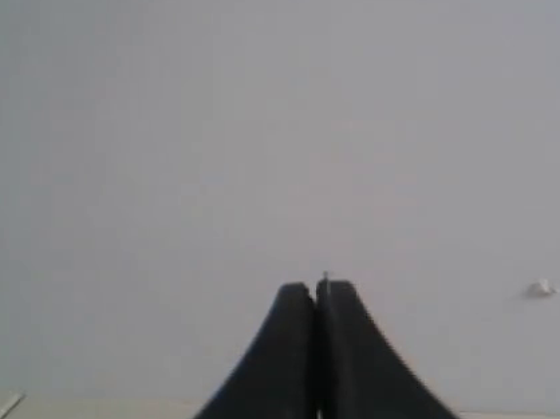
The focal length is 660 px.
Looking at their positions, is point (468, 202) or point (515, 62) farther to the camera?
point (468, 202)

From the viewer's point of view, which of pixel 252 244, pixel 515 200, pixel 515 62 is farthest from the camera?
pixel 252 244

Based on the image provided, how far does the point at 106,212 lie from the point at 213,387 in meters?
0.205

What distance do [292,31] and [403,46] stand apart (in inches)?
3.76

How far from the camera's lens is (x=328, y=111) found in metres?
0.572

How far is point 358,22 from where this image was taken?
544 millimetres

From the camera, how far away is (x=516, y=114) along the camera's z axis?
552 millimetres

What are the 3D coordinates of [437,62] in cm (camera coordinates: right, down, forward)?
(13.3, -12.5, 54.6)

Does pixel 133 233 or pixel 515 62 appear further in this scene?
pixel 133 233

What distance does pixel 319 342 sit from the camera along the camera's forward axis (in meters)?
0.098

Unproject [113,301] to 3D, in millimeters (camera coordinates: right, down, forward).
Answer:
(-162, 89, 662)

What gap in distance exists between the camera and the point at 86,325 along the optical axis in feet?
2.212

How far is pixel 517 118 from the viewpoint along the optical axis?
0.553 m

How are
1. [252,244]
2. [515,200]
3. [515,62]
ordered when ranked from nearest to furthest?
[515,62] < [515,200] < [252,244]

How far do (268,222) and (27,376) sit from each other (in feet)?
0.997

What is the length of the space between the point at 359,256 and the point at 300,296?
0.508 m

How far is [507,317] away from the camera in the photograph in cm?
61.4

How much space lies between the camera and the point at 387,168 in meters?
0.582

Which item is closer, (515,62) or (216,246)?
(515,62)

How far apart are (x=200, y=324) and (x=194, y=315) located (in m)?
0.011

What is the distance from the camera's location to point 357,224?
60.3cm

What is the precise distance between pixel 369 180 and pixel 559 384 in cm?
26.6

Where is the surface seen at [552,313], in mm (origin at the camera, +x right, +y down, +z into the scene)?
(249, 95, 607)
